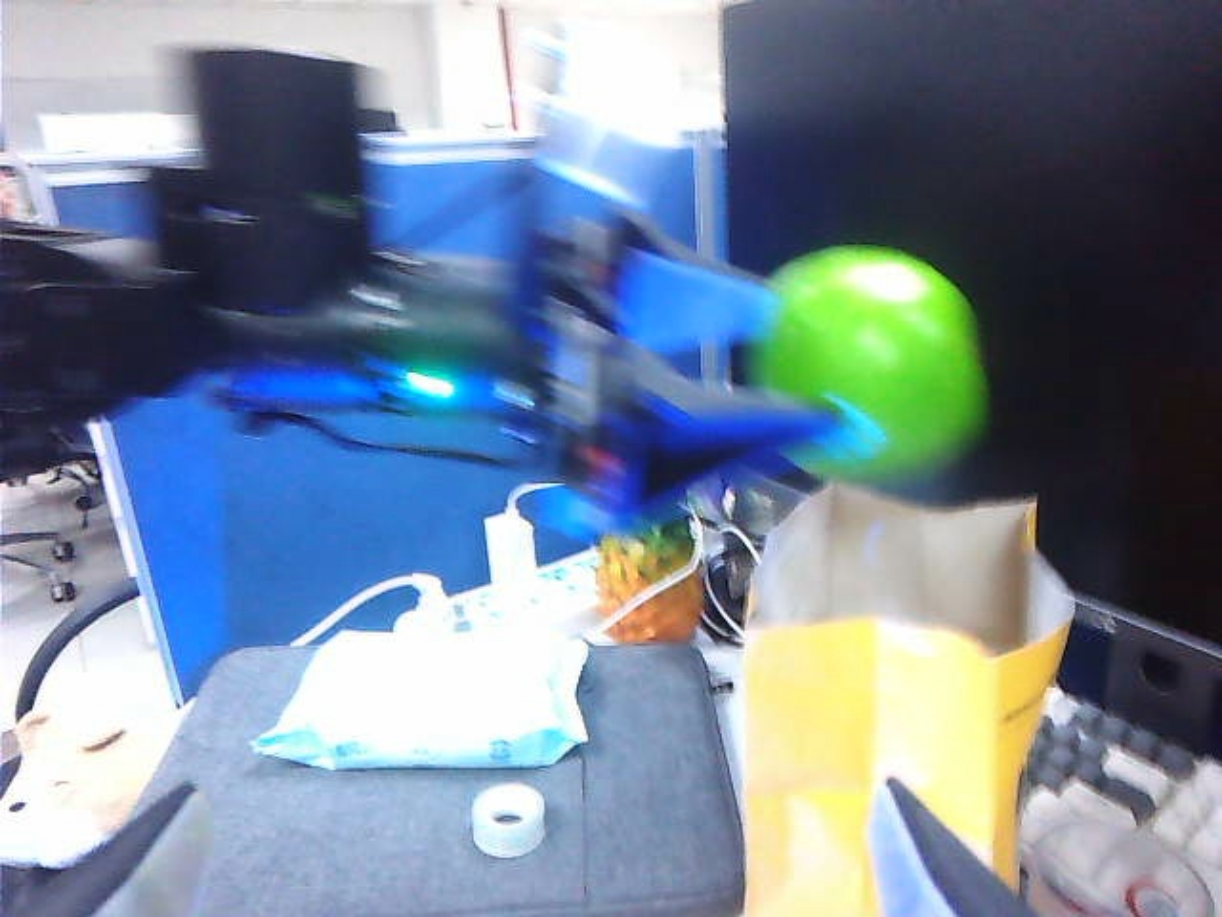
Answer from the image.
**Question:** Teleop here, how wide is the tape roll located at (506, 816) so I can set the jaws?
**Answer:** roughly 4.8 cm

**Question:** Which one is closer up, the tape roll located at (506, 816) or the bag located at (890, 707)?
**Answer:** the bag

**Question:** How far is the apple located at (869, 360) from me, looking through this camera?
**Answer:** roughly 29.1 cm

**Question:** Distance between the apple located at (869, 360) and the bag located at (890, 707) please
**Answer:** roughly 11.8 cm

